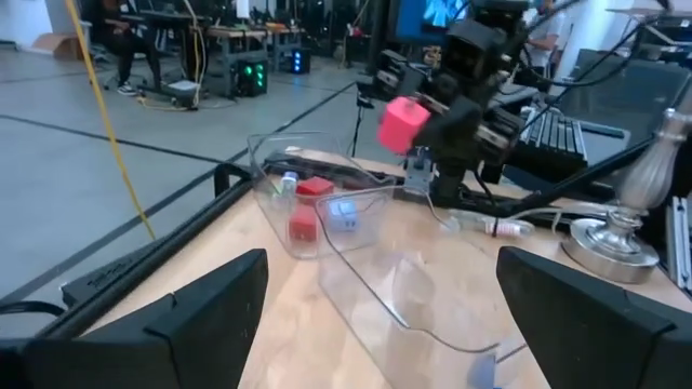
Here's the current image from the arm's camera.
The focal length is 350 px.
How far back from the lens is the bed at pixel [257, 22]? not in this picture
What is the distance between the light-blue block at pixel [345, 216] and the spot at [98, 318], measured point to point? 313mm
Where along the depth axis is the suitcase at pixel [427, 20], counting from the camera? can't see any suitcase
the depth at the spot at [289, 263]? 486mm
